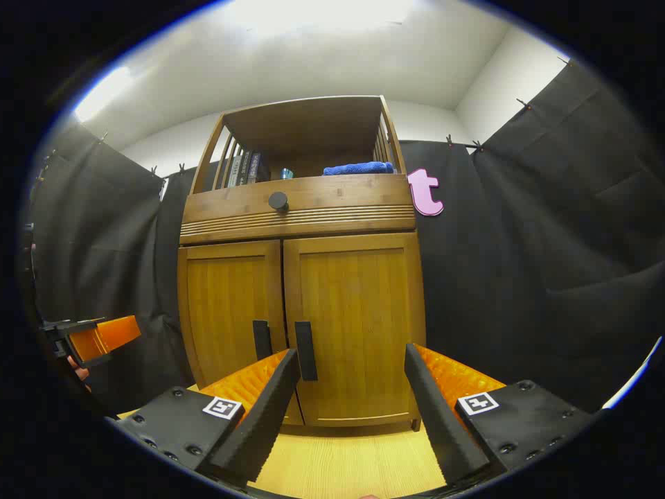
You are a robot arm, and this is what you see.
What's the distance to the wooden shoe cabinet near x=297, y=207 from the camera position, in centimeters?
Approx. 48.9 centimeters.

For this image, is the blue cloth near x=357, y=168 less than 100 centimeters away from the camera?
Yes.

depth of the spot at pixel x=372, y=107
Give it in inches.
Approx. 25.5 inches.

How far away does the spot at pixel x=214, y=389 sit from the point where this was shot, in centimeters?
Approx. 7.9 centimeters.

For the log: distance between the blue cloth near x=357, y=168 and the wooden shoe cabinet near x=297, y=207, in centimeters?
Approx. 19.9 centimeters.

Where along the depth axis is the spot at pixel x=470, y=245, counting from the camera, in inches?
Approx. 39.2 inches.

